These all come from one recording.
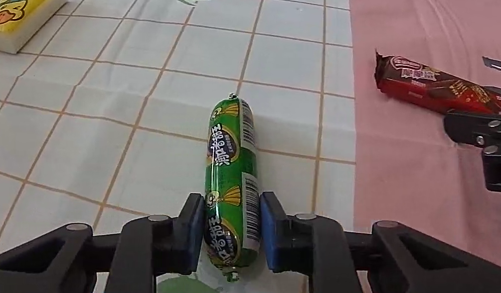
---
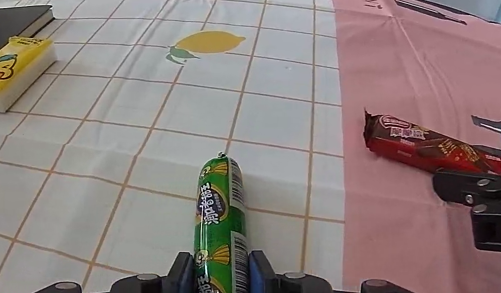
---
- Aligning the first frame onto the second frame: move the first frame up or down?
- Down
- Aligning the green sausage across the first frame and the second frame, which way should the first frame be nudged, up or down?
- Down
